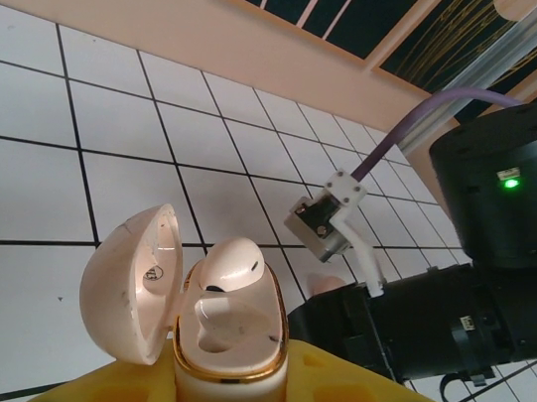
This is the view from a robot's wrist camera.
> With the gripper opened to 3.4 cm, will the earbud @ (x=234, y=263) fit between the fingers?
yes
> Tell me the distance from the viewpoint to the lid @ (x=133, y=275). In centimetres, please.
approximately 6.8 cm
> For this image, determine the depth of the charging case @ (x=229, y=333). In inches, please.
approximately 3.2 in
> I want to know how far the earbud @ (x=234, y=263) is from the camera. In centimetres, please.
approximately 9.3 cm
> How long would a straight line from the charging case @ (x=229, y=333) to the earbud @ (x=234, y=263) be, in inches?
approximately 0.7 in
